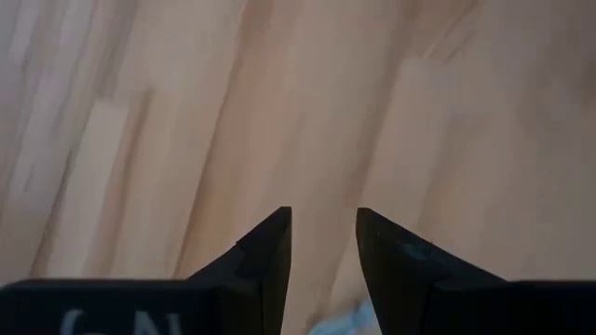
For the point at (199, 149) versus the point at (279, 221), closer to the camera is the point at (279, 221).
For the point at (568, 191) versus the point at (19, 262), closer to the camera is the point at (568, 191).
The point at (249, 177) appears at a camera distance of 26.2 centimeters.
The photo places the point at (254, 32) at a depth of 26.5 centimeters.
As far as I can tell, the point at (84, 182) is 28.6 centimeters from the camera.
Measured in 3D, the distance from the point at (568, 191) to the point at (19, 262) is 49.0 centimeters.
